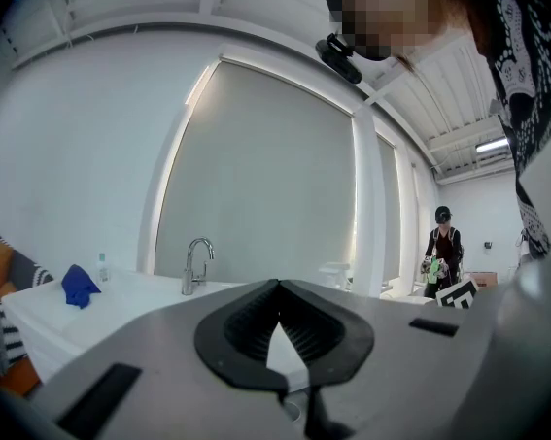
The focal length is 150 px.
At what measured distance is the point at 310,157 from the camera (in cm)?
113.6

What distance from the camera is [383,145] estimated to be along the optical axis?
169.7 cm

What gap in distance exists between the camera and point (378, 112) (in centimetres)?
143.1

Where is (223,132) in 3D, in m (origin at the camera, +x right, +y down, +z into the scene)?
(-0.355, -0.596, 0.876)

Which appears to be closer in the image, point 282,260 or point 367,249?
point 282,260

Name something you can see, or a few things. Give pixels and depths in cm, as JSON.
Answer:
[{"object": "faucet", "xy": [188, 282], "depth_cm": 54.2}]

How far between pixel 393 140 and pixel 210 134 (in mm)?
2502

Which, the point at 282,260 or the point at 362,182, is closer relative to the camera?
the point at 282,260

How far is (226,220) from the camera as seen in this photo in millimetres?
863

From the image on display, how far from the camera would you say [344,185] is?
128.2 centimetres

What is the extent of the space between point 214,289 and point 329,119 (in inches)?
68.32

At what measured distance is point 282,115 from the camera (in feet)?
3.46

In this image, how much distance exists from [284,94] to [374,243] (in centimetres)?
159.2

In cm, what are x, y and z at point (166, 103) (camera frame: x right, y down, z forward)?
(-64.0, -66.9, 58.6)

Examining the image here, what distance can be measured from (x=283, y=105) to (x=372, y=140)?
1037 mm

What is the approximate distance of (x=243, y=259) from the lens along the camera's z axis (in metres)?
0.89

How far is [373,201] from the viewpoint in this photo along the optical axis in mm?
1209
